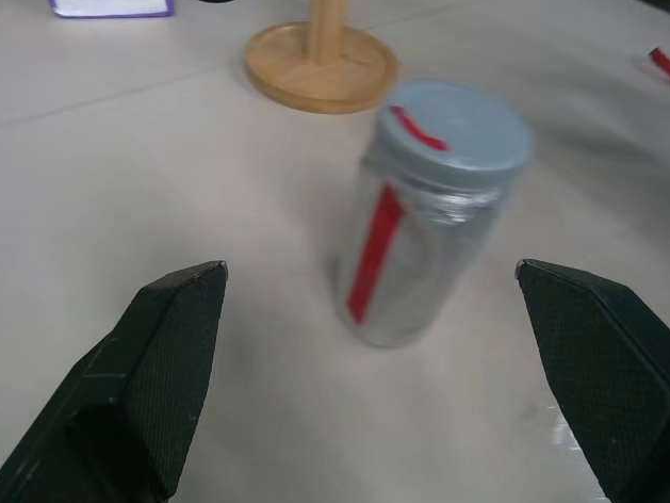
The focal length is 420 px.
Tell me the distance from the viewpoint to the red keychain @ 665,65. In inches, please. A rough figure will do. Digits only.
16
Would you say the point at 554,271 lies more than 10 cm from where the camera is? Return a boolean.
False
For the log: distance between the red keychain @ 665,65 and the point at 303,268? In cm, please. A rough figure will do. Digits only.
45
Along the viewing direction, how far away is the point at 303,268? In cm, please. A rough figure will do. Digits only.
22
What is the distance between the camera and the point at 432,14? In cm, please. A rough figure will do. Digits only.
46
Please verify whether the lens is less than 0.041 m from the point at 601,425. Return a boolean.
False
